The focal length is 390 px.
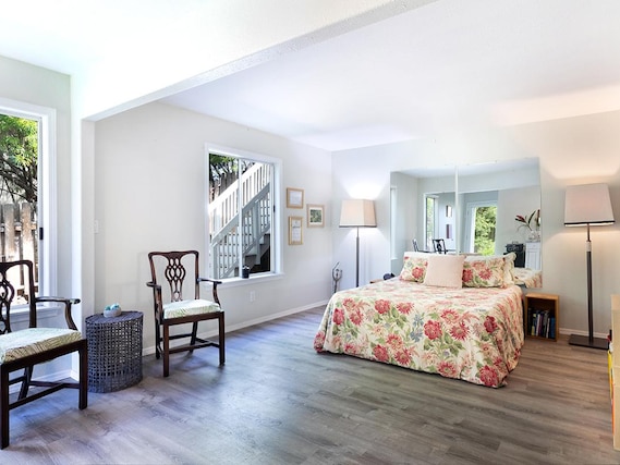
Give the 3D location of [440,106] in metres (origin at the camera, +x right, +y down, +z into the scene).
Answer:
(1.30, -1.26, 3.89)

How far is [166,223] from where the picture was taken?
3.82 m

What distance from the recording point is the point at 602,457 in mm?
1976

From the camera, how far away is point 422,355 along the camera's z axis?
10.4 ft

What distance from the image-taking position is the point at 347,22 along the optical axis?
1665mm

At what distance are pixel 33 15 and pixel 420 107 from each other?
3.20 m

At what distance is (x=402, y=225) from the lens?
543 cm

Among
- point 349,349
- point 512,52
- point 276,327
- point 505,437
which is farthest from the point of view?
point 276,327

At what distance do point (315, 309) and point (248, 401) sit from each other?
9.73 ft

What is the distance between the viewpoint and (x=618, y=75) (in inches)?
124

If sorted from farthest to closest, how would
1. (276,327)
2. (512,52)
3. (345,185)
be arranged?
(345,185) → (276,327) → (512,52)

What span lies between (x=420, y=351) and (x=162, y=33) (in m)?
2.95

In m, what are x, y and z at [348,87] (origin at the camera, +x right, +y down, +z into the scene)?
(0.33, -1.26, 3.38)

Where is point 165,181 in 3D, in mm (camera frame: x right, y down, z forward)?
(-1425, -504, 3810)

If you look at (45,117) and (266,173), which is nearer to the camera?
(45,117)

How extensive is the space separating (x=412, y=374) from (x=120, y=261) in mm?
2671

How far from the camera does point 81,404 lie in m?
2.51

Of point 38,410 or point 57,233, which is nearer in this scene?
point 38,410

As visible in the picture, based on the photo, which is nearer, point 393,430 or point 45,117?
point 393,430

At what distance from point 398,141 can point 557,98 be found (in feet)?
6.70

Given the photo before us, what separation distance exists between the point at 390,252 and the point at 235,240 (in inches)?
85.9

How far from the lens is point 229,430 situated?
225cm

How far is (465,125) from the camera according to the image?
4.62 m
